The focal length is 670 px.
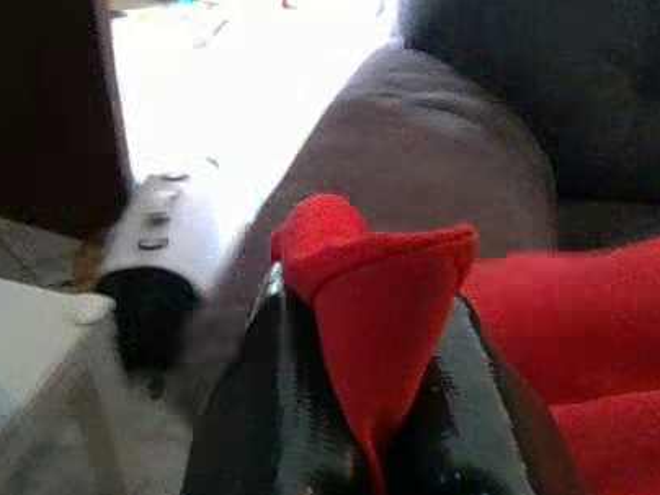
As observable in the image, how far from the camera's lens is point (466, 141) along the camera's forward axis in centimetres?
63.6

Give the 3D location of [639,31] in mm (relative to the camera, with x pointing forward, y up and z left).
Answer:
(710, 230, -329)

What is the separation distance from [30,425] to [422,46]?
1.942ft

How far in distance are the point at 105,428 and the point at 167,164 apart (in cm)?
48.0

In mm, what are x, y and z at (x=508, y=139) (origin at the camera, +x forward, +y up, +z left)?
(694, 112, -185)

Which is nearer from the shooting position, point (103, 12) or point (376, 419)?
point (376, 419)

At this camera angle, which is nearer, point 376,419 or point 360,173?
point 376,419

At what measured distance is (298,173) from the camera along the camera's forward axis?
1.867 ft

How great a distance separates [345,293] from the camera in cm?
6.2

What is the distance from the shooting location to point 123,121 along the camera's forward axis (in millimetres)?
1050

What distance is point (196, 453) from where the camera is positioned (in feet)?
0.201

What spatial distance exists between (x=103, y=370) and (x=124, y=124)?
470mm

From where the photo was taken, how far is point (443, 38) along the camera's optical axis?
76.6 cm

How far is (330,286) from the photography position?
0.063m

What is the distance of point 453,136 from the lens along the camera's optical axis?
635 mm

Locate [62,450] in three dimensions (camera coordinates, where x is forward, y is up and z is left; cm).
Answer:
(93.1, -28.8, 38.0)

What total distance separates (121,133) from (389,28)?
474 mm

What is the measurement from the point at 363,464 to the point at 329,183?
0.483 meters

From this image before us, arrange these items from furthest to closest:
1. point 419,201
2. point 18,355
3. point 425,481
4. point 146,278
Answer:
point 146,278 → point 18,355 → point 419,201 → point 425,481

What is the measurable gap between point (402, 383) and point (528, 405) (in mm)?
12

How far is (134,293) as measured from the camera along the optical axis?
93.2 centimetres

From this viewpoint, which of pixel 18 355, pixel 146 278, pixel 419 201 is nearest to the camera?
pixel 419 201
